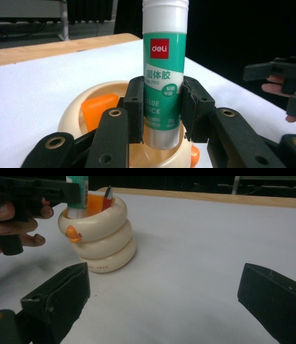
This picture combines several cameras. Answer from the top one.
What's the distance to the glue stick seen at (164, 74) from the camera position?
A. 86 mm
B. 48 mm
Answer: A
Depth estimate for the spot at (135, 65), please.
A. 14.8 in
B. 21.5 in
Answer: A
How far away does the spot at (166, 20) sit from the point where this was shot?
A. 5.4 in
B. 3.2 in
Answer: B
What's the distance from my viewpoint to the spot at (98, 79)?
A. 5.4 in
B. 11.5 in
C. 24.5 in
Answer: B
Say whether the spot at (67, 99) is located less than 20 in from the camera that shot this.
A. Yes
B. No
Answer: A
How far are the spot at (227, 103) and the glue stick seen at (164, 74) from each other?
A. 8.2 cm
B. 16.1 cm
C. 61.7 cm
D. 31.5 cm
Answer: D
